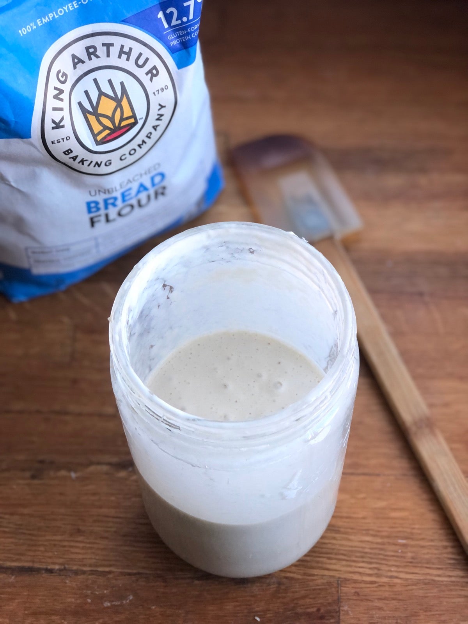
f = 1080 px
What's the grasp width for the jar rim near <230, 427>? about 8.8 centimeters
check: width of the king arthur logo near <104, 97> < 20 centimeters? yes
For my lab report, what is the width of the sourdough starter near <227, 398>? about 8.2 centimeters
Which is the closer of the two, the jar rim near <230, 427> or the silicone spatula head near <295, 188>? the jar rim
